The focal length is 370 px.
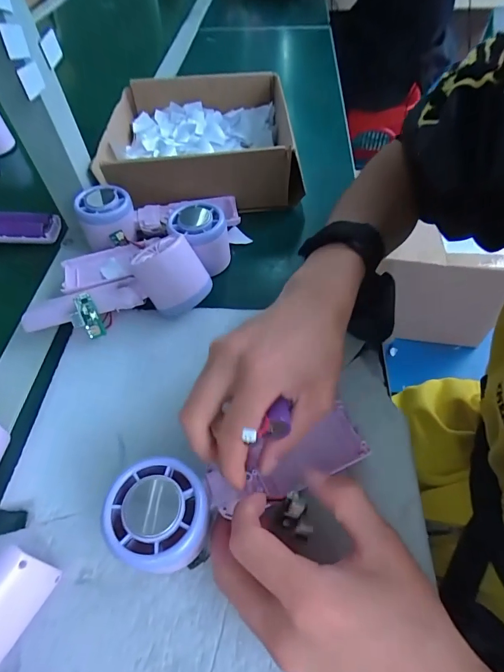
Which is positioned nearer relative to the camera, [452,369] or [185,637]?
[185,637]

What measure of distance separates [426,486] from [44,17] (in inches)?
57.93

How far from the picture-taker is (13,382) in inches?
12.40

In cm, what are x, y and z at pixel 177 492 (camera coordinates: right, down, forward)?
(-4.1, 8.7, 20.8)

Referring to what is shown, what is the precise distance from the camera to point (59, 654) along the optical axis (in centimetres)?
20.8

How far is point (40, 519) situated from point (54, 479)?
1.02 inches

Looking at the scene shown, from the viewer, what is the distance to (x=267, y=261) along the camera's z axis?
0.406m

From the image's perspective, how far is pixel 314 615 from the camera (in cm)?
16.3

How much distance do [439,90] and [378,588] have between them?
33.3 centimetres

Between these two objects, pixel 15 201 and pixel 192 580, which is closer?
pixel 192 580

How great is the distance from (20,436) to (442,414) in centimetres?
39.5

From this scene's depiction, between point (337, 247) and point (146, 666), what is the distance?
0.285 metres

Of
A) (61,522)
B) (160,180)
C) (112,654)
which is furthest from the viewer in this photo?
(160,180)

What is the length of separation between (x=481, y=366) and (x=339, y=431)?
41.79 inches

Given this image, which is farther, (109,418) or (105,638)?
(109,418)

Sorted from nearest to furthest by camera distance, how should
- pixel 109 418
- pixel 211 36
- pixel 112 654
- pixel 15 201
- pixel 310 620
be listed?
pixel 310 620 < pixel 112 654 < pixel 109 418 < pixel 15 201 < pixel 211 36

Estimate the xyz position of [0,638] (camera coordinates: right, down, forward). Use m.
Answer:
(-0.133, 0.160, 0.197)

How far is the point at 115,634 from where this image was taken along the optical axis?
0.214 m

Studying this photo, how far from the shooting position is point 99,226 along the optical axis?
0.368 metres

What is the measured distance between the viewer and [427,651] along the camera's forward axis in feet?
0.528

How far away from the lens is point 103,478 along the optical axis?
10.42 inches

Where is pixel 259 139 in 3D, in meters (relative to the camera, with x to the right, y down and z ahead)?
(0.009, -0.264, 0.501)

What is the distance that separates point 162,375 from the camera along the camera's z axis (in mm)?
300
